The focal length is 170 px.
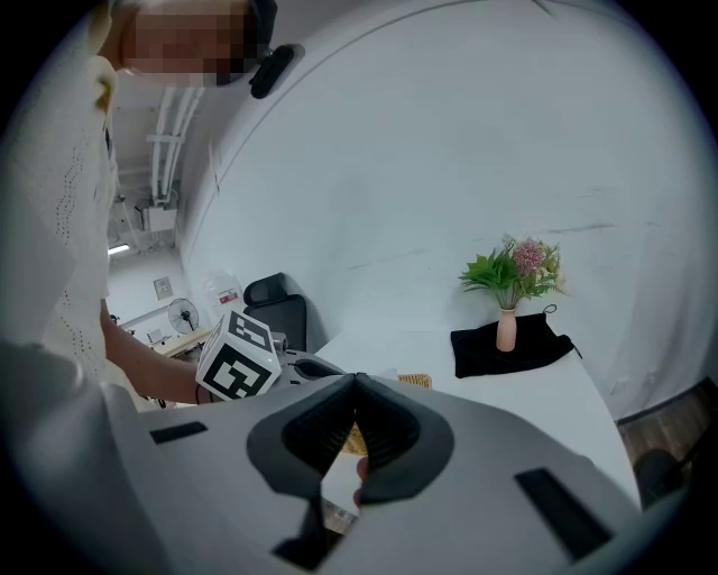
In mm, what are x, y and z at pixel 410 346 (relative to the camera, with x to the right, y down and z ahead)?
(180, 197, 563)

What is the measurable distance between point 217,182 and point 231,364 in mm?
1905

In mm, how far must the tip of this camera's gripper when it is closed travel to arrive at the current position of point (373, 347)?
547

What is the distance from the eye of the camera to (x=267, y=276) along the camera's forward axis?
3.478ft

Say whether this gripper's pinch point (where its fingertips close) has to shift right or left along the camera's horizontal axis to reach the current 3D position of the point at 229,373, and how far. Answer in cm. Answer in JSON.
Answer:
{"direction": "left", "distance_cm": 11.0}

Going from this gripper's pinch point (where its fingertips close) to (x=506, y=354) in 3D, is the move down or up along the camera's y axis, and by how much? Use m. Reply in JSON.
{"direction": "down", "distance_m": 0.124}

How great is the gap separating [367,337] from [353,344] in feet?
0.214

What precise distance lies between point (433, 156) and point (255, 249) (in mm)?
1150

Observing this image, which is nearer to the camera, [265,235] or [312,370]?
[312,370]

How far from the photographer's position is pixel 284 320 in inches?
36.17

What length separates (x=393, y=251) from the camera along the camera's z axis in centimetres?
60.0

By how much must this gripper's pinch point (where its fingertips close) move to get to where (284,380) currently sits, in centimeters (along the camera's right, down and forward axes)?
(-7.8, 5.0, 6.6)

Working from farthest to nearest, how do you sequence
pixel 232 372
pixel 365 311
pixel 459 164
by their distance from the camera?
pixel 365 311 → pixel 459 164 → pixel 232 372

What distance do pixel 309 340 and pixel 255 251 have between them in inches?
28.35

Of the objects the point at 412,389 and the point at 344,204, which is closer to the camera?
the point at 412,389

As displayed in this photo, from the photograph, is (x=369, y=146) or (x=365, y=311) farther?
(x=365, y=311)

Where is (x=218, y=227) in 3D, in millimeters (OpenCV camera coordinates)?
(-1384, -621, 1337)

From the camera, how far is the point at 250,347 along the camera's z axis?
13.5 cm

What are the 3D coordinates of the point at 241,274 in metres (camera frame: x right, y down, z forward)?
(-0.991, -0.133, 1.273)

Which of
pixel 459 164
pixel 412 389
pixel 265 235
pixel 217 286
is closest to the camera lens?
pixel 412 389

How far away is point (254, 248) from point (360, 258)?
0.846 m

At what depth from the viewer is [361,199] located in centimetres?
59.7

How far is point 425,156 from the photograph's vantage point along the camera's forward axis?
1.449 ft

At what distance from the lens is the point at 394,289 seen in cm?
64.1

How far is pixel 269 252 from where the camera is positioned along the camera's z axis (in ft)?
3.196

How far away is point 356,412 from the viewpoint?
9.5 centimetres

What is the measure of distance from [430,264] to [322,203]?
515mm
